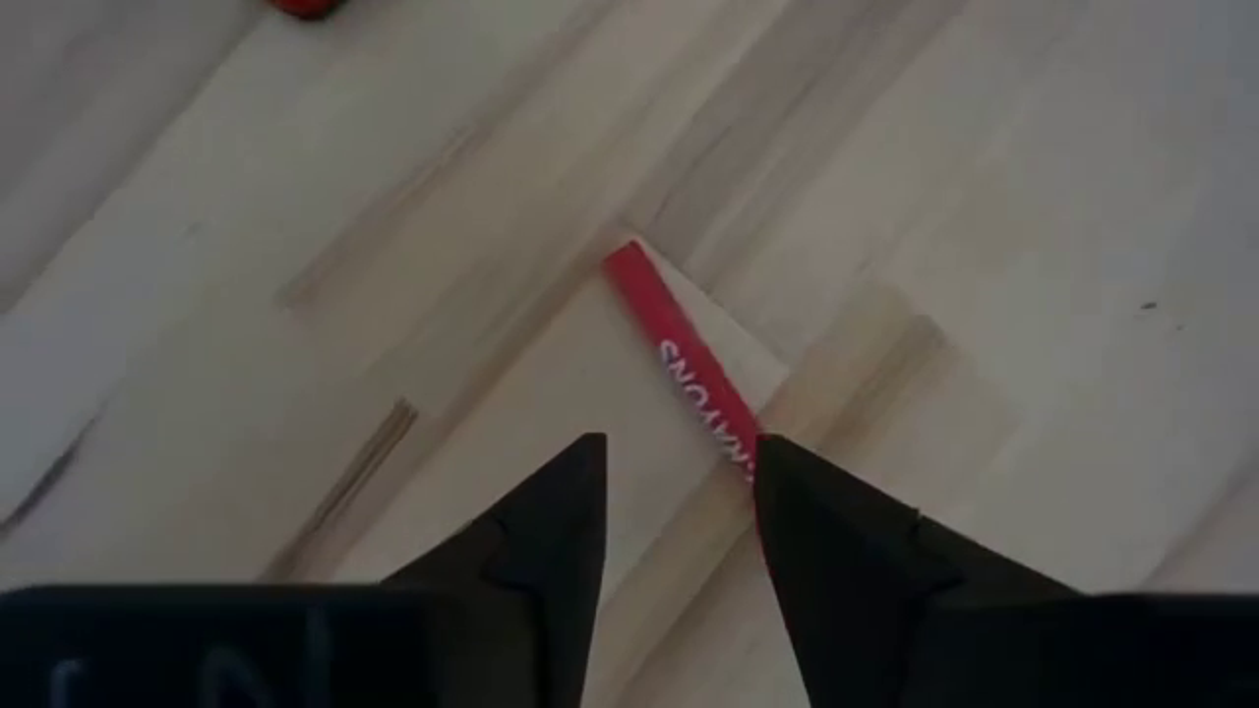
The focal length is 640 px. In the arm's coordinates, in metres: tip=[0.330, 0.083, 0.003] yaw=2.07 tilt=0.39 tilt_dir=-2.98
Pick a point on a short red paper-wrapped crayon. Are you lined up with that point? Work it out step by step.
Short red paper-wrapped crayon: at (685, 368)
Where the gripper would land: (676, 459)
Offset right in the picture ≈ 0.001 m
Offset up in the picture ≈ 0.018 m
Picture right, in the arm's axes = (cos(yaw), sin(yaw)) = (cos(2.07), sin(2.07)) = (-0.479, 0.878)
Picture up, in the arm's axes = (-sin(yaw), cos(yaw)) = (-0.878, -0.479)
Move = offset right · picture right + offset up · picture up = 0.001 · (-0.479, 0.878) + 0.018 · (-0.878, -0.479) = (-0.016, -0.008) m
Target = tip + move = (0.330, 0.083) + (-0.016, -0.008) = (0.314, 0.075) m
Distance to move = √((-0.016)² + (-0.008)²) = 0.018 m
Lined up (within 0.02 m)? 0.018 < 0.02, so yes
